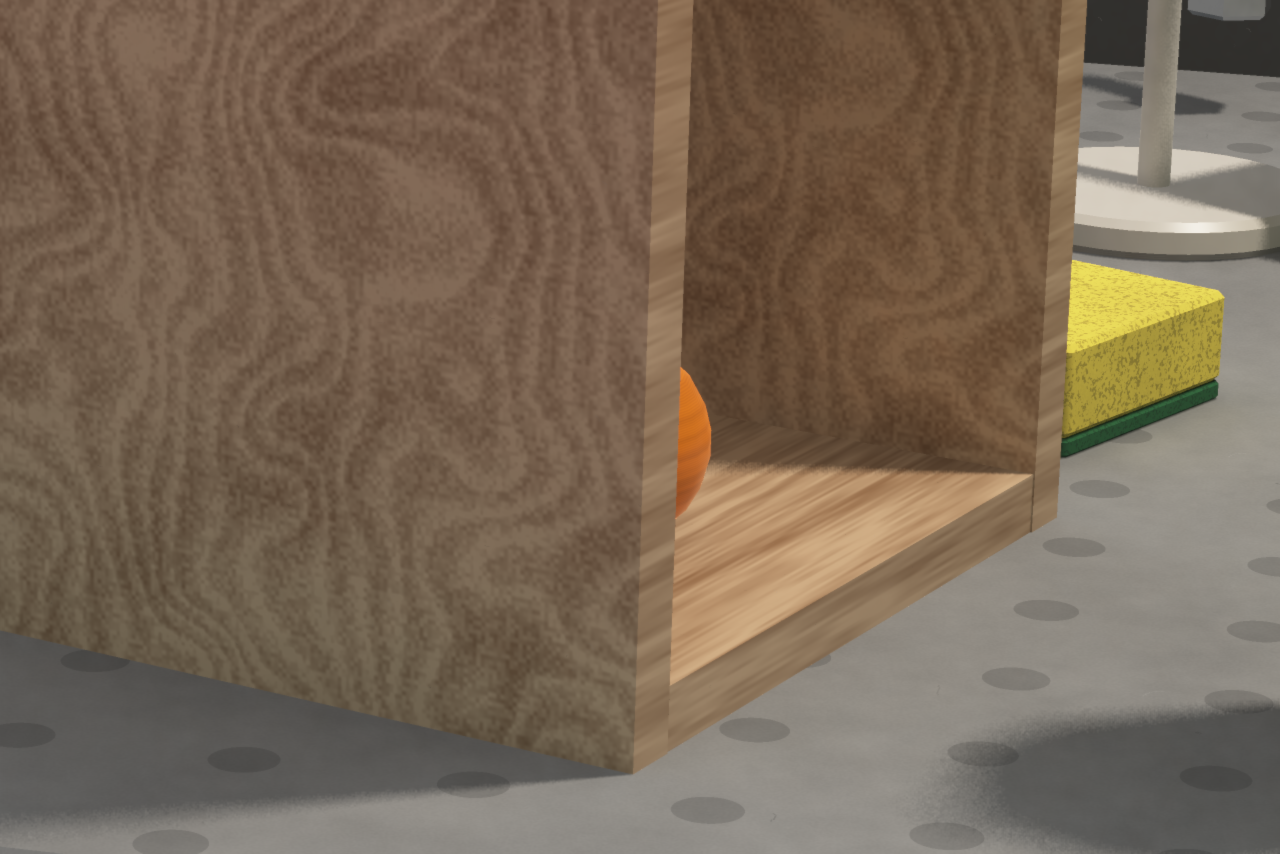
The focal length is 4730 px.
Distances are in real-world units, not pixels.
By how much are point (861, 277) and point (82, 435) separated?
0.263m

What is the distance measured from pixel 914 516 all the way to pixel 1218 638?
96mm

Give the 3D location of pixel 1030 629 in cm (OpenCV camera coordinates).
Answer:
(10.7, 5.6, 130.0)

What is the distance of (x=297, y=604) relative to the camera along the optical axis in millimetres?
1222

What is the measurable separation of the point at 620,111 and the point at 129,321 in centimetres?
16.2

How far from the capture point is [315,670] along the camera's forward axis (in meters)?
1.224

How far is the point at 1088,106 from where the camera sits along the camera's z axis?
193.7cm

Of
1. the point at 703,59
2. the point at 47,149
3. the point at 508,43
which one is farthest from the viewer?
the point at 703,59

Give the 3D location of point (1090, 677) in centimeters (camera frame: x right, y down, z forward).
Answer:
(12.0, 6.7, 126.4)

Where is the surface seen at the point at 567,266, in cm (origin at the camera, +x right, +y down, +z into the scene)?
(-1.8, -3.9, 115.7)

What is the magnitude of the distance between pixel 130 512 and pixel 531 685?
125 mm

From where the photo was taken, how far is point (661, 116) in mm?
1139

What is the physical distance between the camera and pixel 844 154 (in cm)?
138.5

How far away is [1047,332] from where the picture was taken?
1.370 m

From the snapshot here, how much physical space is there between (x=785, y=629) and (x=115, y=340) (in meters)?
0.192

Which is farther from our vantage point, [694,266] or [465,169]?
[694,266]

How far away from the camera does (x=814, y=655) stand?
1.267 m

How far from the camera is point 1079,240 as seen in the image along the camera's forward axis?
170.1 cm

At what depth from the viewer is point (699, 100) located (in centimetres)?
140.5

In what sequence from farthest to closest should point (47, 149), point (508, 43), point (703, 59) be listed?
point (703, 59) → point (47, 149) → point (508, 43)

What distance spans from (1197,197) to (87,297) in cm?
61.0

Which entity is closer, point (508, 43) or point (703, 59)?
point (508, 43)

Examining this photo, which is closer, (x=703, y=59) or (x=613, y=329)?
(x=613, y=329)
